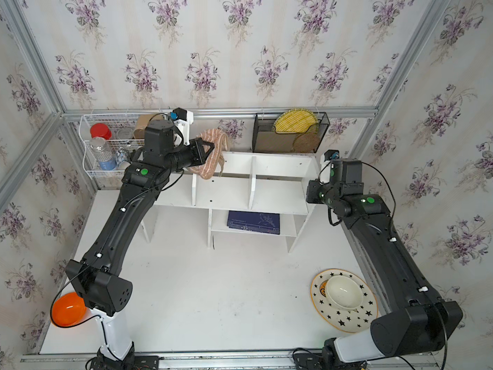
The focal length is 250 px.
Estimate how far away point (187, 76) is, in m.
0.896
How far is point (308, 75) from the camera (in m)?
0.896
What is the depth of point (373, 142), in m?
1.038
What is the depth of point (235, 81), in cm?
90.9
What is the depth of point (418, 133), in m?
0.844
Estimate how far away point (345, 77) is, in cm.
90.1
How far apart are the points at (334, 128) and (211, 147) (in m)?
0.636
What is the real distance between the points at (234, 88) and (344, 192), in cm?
58.1
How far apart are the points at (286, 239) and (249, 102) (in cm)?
56.0
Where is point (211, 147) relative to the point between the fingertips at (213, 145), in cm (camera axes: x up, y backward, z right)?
-0.9, 1.3, -0.4
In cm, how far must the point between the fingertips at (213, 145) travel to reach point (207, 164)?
6.3
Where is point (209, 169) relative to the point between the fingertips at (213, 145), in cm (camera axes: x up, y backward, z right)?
-7.0, 1.7, -1.1
